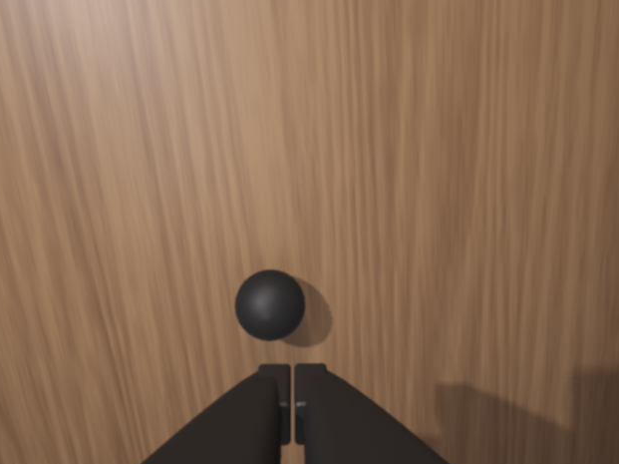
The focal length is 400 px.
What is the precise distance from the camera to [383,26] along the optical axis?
21.2 centimetres

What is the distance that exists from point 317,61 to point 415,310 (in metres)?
0.159

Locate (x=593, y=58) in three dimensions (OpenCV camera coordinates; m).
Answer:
(0.157, -0.096, 0.220)

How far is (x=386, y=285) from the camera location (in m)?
0.245

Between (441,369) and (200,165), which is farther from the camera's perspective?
(441,369)

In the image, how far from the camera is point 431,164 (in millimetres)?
229

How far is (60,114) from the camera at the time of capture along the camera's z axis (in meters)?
0.215

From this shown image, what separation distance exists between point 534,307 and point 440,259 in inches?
2.81

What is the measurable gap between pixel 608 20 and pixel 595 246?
5.05 inches

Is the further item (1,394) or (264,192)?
(1,394)

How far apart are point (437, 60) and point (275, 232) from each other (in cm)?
13.2

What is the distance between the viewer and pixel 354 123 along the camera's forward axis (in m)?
0.222

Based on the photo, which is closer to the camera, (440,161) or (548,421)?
(440,161)

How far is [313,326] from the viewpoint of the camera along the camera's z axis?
0.818 ft

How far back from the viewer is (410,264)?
24.3 centimetres

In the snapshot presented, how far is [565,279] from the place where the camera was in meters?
0.249

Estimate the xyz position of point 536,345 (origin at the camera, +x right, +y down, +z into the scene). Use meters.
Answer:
(0.148, 0.074, 0.259)

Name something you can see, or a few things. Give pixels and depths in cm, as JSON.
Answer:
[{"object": "ball", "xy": [270, 304], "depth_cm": 20.4}]
